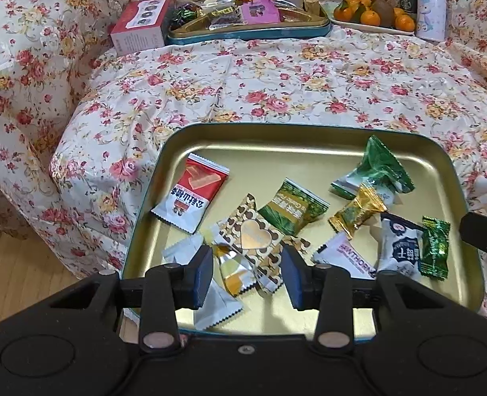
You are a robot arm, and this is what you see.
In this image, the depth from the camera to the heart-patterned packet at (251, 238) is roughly 0.228 m.
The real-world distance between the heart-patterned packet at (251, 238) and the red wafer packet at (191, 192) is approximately 0.089 m.
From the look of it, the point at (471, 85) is 0.363 m from the camera.
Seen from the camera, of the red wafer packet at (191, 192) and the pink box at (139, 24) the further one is the pink box.
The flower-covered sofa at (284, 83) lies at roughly 0.388 m from the camera.
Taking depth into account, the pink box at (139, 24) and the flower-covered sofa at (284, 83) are 0.292 m apart.
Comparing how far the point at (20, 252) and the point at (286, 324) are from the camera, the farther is the point at (20, 252).
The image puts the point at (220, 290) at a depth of 0.237 m.
